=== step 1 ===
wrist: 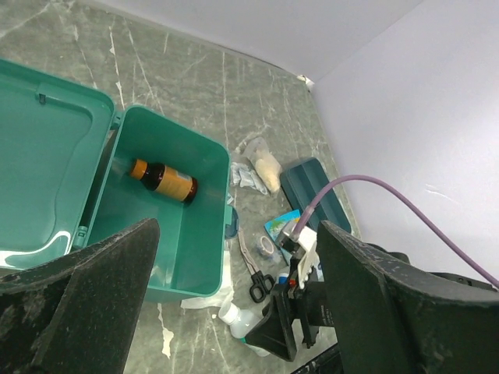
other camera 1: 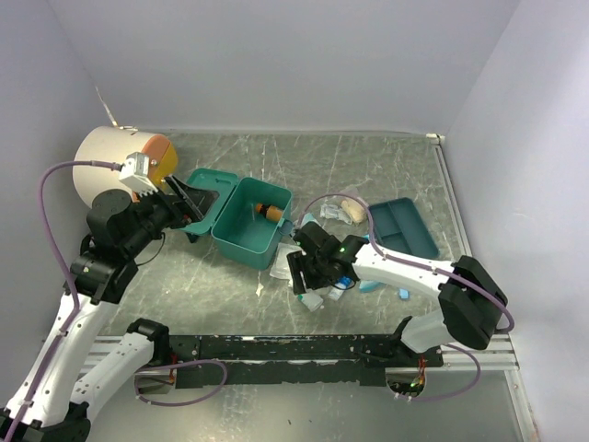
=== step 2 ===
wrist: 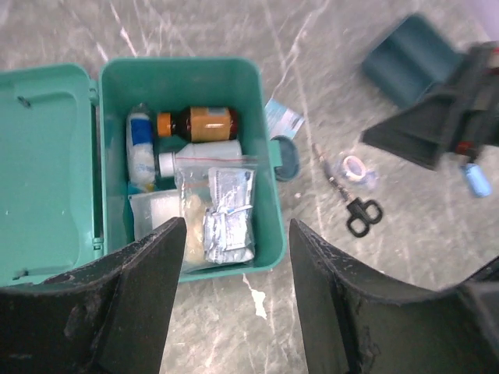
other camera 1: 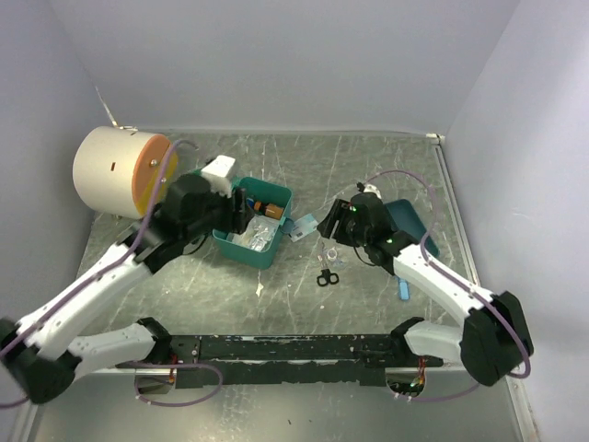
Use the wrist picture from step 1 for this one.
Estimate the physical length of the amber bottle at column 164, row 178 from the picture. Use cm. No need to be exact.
10 centimeters
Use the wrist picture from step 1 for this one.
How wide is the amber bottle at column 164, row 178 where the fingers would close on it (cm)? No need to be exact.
4 centimeters
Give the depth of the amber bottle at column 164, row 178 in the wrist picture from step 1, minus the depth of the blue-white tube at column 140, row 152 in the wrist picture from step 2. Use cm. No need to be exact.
11 centimeters
